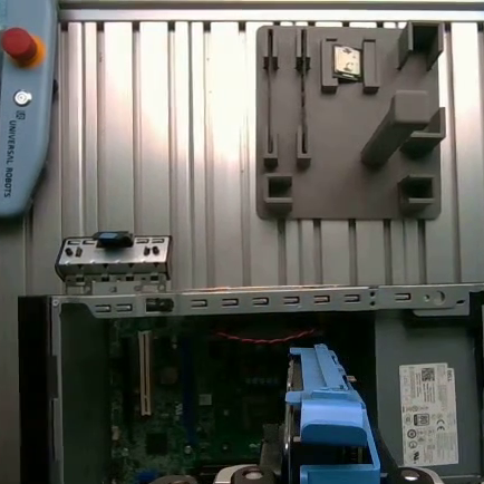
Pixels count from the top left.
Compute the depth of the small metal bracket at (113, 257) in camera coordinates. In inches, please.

It's 14 in away.

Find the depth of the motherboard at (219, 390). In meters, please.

The motherboard at (219, 390) sits about 0.47 m away.

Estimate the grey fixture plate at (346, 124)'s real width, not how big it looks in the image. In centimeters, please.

Maybe 20 cm.

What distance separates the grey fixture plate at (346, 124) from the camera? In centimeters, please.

I'd estimate 49 cm.

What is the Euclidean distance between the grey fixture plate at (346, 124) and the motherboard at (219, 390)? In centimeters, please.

Just about 32 cm.

